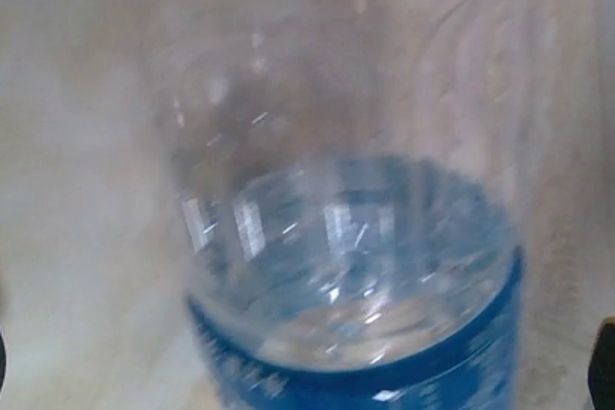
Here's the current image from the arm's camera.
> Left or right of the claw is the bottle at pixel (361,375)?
right
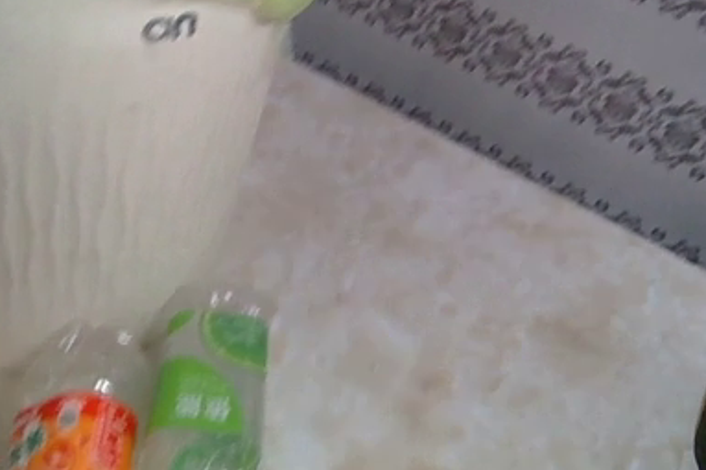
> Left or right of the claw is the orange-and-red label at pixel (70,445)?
left
